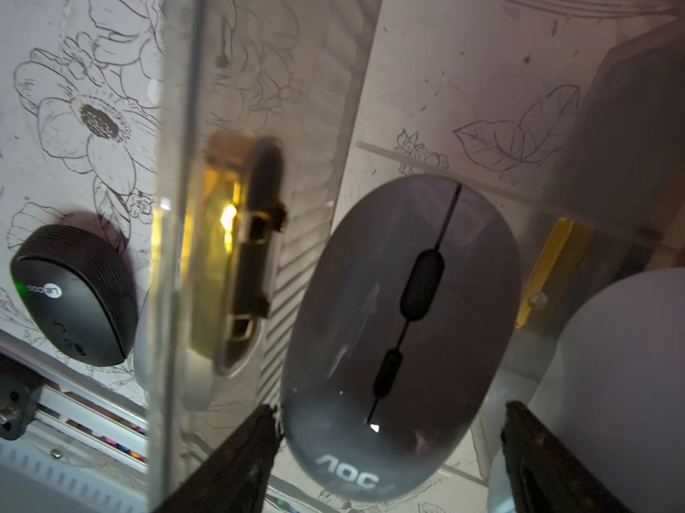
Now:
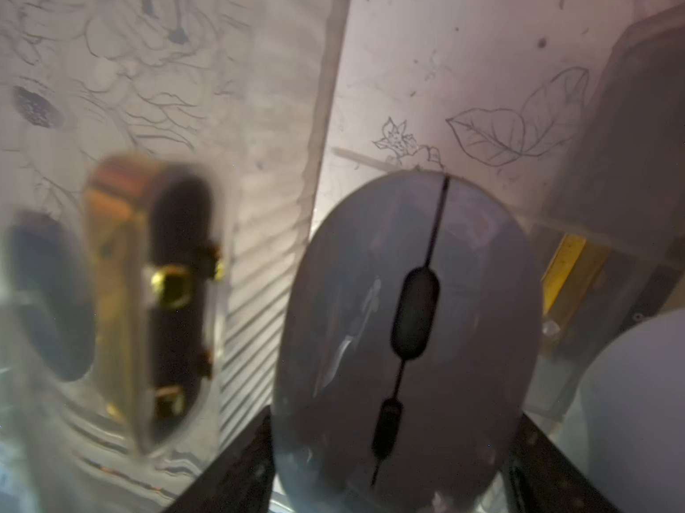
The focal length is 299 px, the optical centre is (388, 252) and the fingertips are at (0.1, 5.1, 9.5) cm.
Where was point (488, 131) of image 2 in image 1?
[491, 140]
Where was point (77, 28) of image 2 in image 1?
[134, 54]
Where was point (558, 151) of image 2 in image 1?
[553, 158]
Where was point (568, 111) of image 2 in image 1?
[562, 122]
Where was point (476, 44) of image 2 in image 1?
[479, 65]
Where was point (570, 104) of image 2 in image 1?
[563, 116]
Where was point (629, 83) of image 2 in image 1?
[615, 97]
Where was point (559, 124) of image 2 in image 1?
[554, 134]
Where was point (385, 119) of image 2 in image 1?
[400, 130]
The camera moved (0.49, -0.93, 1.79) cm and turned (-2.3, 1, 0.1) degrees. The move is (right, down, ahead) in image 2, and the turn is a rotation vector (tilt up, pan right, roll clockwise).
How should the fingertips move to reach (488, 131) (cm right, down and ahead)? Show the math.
In image 1: (491, 140)
Lens distortion: small
Without the rotation = (491, 140) rotated by (2.3, -1, -0.1) degrees = (487, 127)
Disparity in y = 127 - 131 = -4 px, too small to triangulate
Depth ≈ 14.9 cm
Right of the camera ≈ 5.0 cm
Down from the camera ≈ -5.6 cm
From the fingertips = (right, down, depth) - fingertips = (5.0, -5.6, 14.9) - (0.1, 5.1, 9.5) = (4.9, -10.7, 5.4) cm
Between the fingers? no
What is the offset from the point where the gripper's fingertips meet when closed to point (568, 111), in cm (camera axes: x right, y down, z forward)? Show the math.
In image 1: (562, 122)
Lens distortion: small, but non-square pixels can throw off triangulation
Depth ≈ 14.5 cm
Right of the camera ≈ 8.8 cm
Down from the camera ≈ -6.4 cm
From the fingertips = (right, down, depth) - fingertips = (8.8, -6.4, 14.5) - (0.1, 5.1, 9.5) = (8.7, -11.5, 5.0) cm
Between the fingers? no
